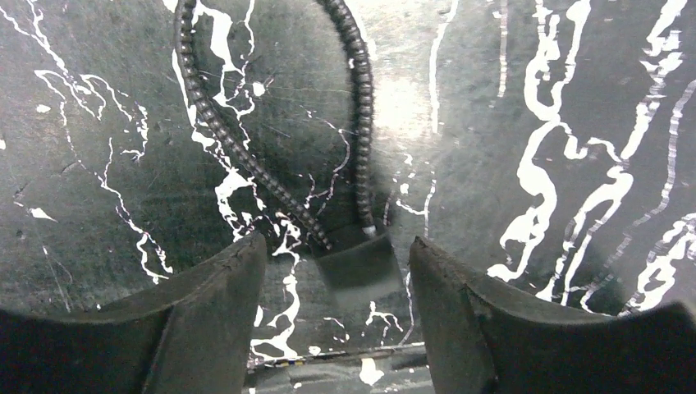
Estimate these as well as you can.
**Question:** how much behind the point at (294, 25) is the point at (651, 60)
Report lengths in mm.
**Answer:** 27 mm.

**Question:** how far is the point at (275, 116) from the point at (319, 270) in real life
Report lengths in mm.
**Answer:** 76 mm

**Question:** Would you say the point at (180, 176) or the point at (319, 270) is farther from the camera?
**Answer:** That's the point at (319, 270).

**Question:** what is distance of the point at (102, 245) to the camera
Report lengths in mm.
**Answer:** Approximately 147 mm.

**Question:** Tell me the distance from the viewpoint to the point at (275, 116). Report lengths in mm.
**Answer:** I'd estimate 133 mm.

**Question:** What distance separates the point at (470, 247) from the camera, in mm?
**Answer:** It's roughly 179 mm from the lens.

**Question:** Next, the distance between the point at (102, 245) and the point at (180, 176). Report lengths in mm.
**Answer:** 47 mm

